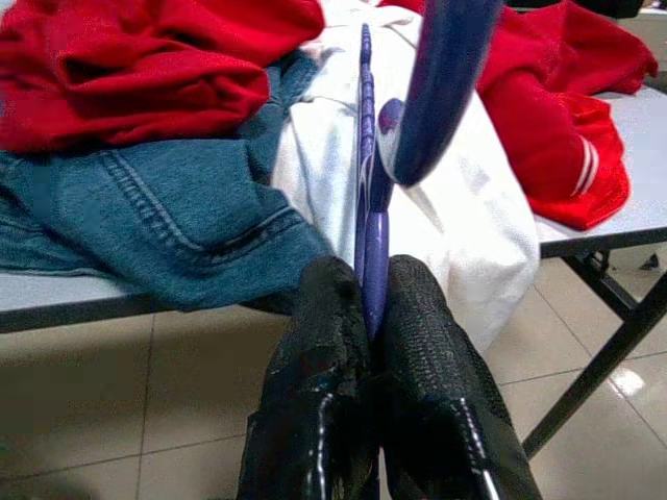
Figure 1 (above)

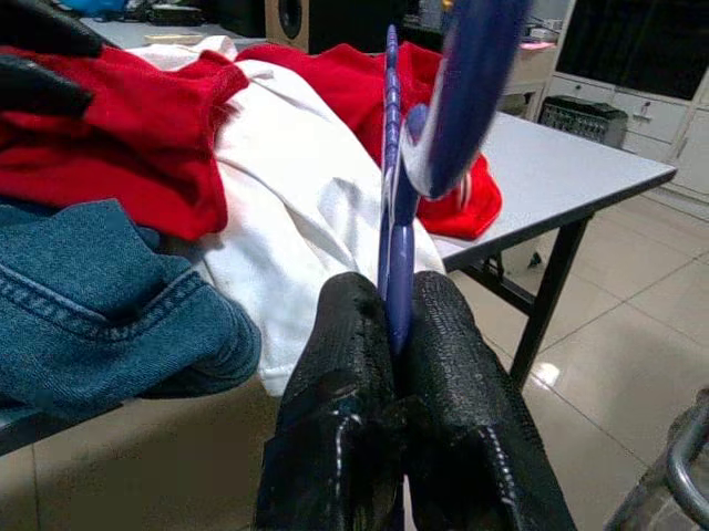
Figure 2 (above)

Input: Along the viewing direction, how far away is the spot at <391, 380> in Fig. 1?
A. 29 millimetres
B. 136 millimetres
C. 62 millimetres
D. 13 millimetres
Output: C. 62 millimetres
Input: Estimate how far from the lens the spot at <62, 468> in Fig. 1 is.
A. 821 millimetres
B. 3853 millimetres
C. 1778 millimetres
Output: A. 821 millimetres
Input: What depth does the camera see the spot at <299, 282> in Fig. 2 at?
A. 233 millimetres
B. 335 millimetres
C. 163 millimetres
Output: A. 233 millimetres
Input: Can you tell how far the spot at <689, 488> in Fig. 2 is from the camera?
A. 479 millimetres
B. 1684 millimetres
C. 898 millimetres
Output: A. 479 millimetres
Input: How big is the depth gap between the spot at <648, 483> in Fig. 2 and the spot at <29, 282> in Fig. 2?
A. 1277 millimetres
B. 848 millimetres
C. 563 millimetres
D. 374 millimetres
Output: D. 374 millimetres
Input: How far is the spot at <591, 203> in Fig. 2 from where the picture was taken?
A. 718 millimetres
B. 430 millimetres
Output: B. 430 millimetres
